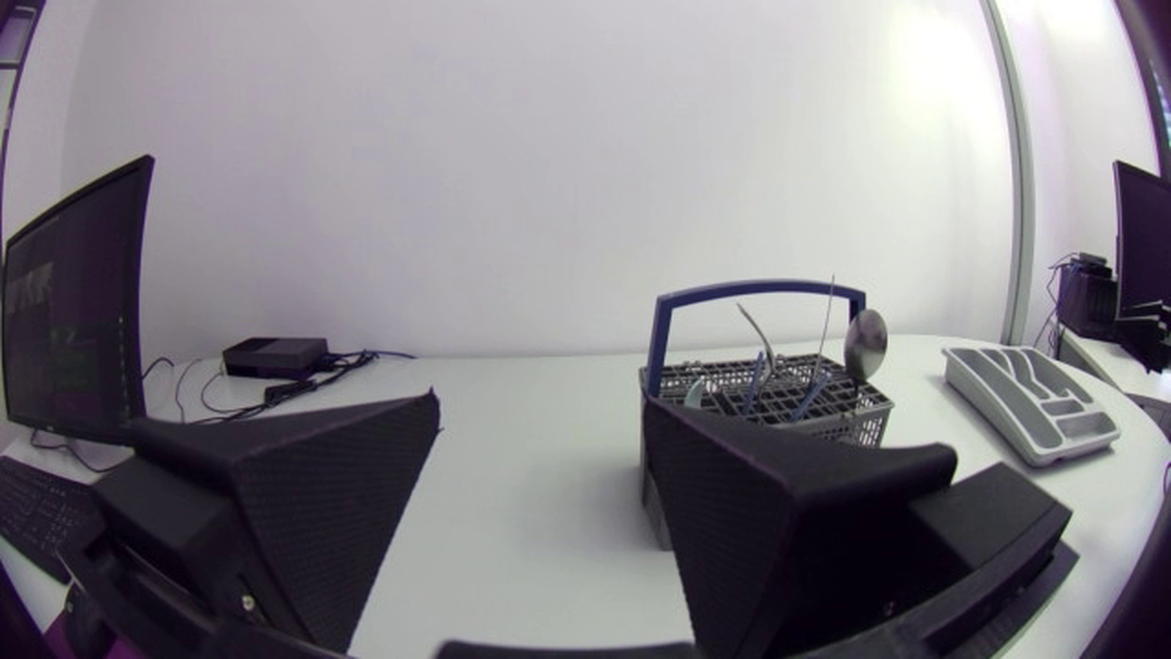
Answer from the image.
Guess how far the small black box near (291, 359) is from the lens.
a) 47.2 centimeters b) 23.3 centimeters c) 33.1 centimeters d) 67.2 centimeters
d) 67.2 centimeters

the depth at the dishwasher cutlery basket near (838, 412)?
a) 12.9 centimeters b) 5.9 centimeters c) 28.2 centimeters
c) 28.2 centimeters

